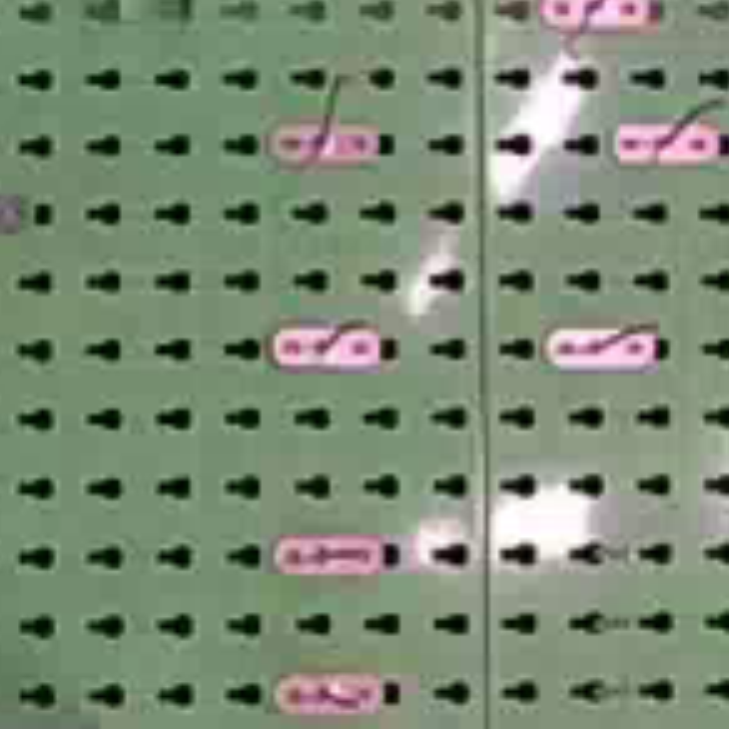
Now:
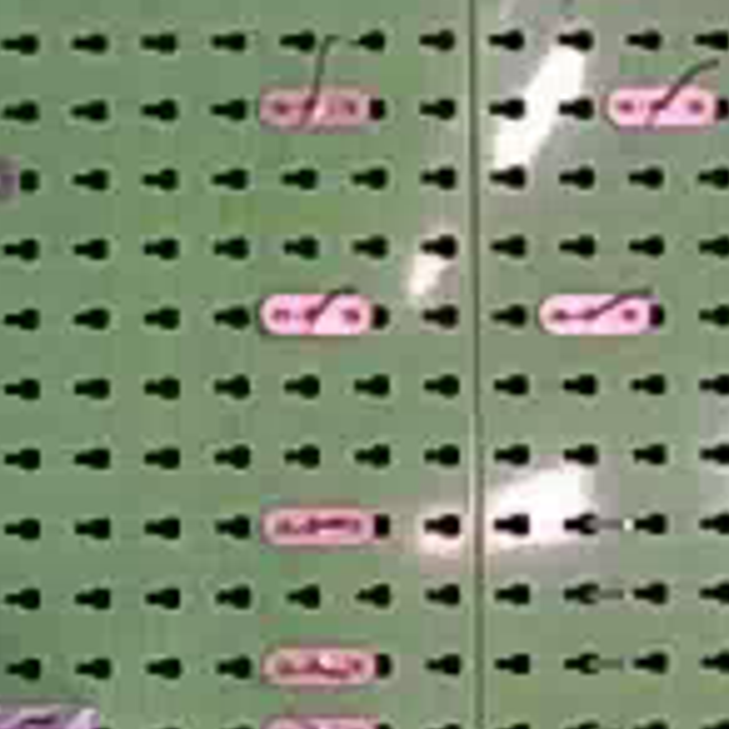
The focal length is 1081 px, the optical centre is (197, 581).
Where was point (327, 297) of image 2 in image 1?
[337, 330]
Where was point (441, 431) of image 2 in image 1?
[449, 462]
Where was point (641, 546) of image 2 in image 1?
[645, 576]
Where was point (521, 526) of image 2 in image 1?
[528, 556]
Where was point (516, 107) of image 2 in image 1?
[523, 143]
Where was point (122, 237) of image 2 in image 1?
[134, 269]
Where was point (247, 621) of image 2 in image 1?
[256, 649]
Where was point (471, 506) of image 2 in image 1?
[478, 536]
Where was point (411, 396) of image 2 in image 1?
[419, 427]
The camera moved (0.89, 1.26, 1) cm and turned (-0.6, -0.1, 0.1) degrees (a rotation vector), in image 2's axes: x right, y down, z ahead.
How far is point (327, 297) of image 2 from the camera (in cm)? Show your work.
Match in image 1: (337, 330)
Lens distortion: small
Corrected for the turn = (337, 330) rotated by (0.6, 0.1, -0.1) degrees = (339, 318)
Shift in y = 318 - 297 = 21 px
Pixels from centre = 318 - 581 = -263 px
Depth = (focal length * move down - pixels from centre * move ahead) / shift = (1081 * 1.26 - (-263) * 1) / 21 = (1362.06 - (-263)) / 21 = 1625.06 / 21 = 77.4 cm
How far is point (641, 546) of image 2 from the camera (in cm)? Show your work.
Match in image 1: (645, 576)
Lens distortion: small
Corrected for the turn = (645, 576) rotated by (0.6, 0.1, -0.1) degrees = (647, 564)
Shift in y = 564 - 546 = 18 px
Pixels from centre = 564 - 581 = -17 px
Depth = (focal length * move down - pixels from centre * move ahead) / shift = (1081 * 1.26 - (-17) * 1) / 18 = (1362.06 - (-17)) / 18 = 1379.06 / 18 = 76.6 cm
